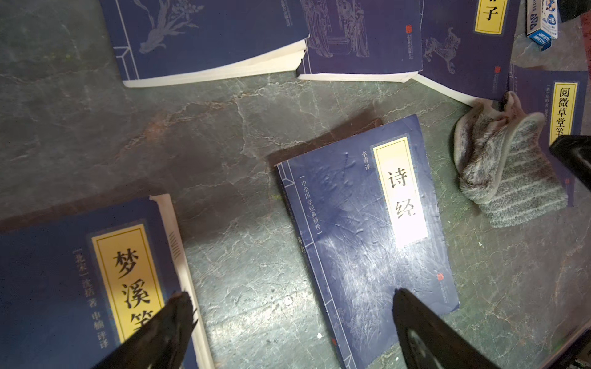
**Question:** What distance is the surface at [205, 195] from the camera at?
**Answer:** About 6.2 inches

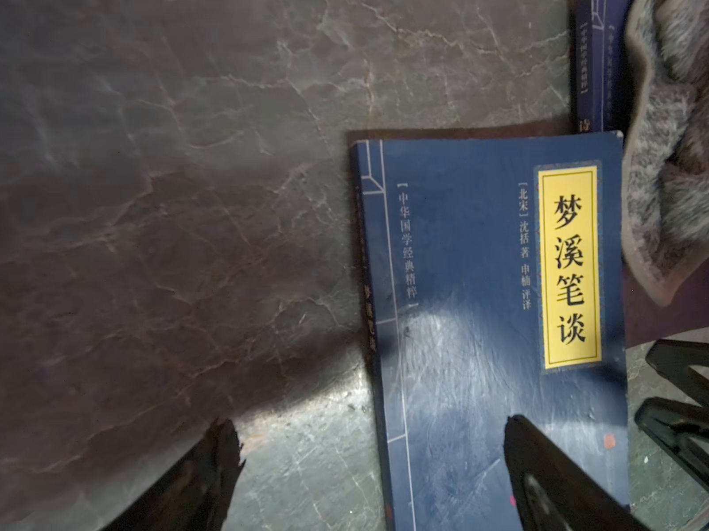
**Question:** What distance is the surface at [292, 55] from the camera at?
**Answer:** About 4.4 inches

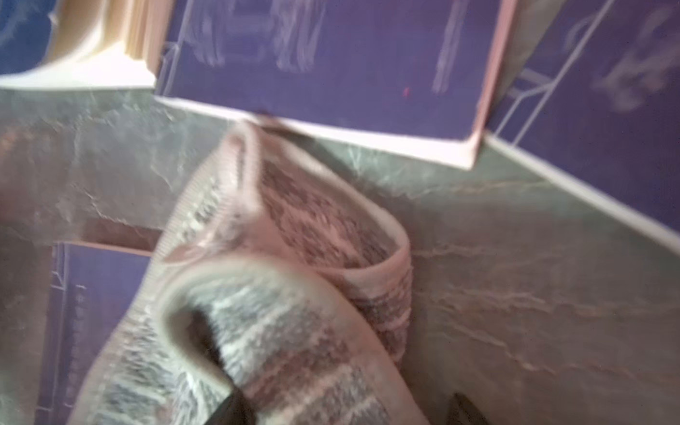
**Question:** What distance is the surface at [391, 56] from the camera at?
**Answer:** About 4.0 inches

